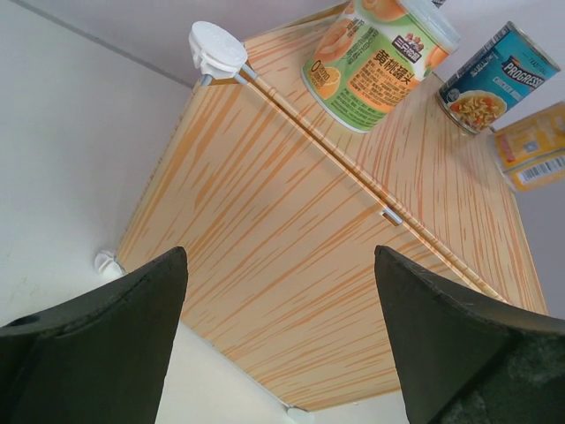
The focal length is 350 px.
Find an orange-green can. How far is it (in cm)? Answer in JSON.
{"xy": [528, 147], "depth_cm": 29.7}
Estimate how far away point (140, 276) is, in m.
0.108
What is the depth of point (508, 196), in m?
0.383
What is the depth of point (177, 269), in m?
0.135
